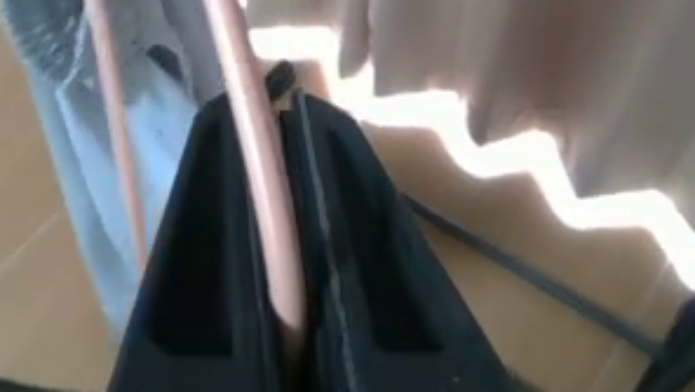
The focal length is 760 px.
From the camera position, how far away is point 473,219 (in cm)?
127.1

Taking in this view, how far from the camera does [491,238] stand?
1253 mm

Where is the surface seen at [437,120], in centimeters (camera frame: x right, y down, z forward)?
(14.8, -12.8, 134.0)

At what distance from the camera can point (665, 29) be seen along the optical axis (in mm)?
931

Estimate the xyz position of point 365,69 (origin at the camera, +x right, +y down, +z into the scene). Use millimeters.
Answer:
(27, -221, 1350)

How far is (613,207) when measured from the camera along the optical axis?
1.244 meters

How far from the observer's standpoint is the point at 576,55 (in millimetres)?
1096

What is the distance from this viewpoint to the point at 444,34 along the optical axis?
120.7cm

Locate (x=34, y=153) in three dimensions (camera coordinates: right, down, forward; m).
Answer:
(-0.575, -0.075, 1.335)

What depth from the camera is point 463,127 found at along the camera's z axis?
1310 mm

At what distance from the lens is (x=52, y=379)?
1.134 meters

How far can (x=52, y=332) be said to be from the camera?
1173 millimetres
